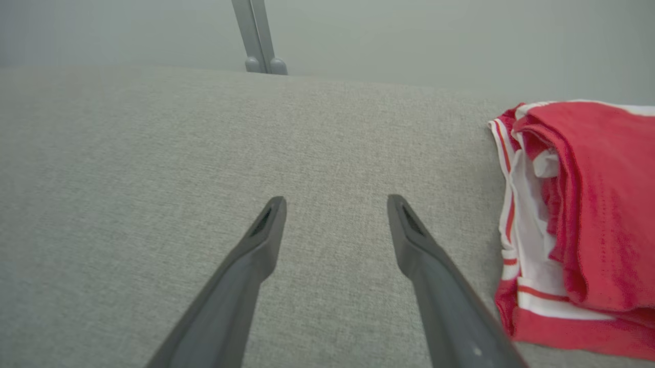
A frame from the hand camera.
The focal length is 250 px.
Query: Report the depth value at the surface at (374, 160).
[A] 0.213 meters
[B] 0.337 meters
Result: A
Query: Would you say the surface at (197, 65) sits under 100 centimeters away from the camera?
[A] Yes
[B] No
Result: A
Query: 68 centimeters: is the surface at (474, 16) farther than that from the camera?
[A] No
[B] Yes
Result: A
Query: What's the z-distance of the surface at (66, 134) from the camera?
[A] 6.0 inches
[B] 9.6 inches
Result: B
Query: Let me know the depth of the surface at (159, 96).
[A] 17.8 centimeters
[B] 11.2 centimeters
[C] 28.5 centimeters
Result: C
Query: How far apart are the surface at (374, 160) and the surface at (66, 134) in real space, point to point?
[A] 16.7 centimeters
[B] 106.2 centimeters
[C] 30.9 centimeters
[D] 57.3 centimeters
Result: C
